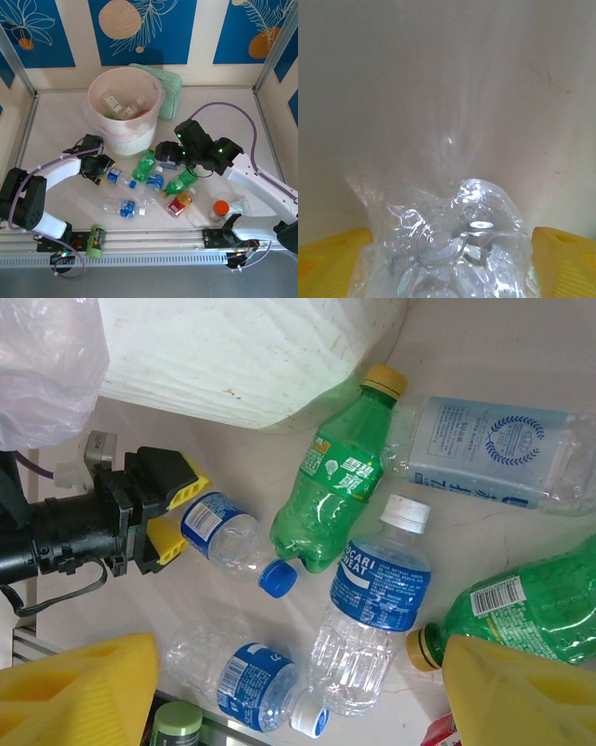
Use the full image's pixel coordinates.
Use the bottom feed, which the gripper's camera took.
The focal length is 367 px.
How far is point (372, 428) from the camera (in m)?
0.26
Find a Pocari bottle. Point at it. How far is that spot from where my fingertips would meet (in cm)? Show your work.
Where the fingertips would meet: pixel (301, 652), depth ≈ 9.4 cm
Pocari bottle: pixel (377, 606), depth ≈ 24.1 cm
Forward = object depth - fingertip depth = 24.1 - 9.4 = 14.7 cm
Right of the fingertips ≈ 5.2 cm
Down from the fingertips ≈ 2.2 cm
Total distance = √(forward² + right² + down²) = √(14.7² + 5.2² + 2.2²) = 15.7 cm
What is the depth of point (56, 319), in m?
0.10
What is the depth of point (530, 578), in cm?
20.7
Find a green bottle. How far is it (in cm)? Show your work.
Pixel: (340, 490)
Edge pixels: (299, 558), (390, 368)
Size in pixels = √((390 - 299)² + (558 - 368)²) = 211 px
Actual size ≈ 15.4 cm
Depth = focal length × actual size / size in pixels = 367 × 15.4 / 211 = 26.8 cm
